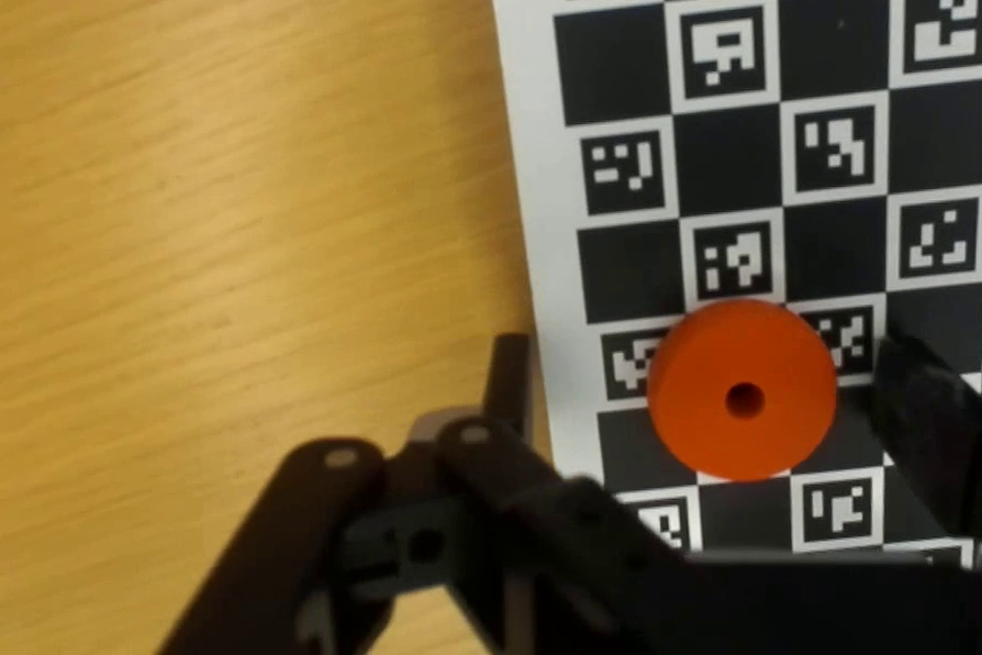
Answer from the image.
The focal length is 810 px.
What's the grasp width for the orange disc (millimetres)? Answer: 36 mm
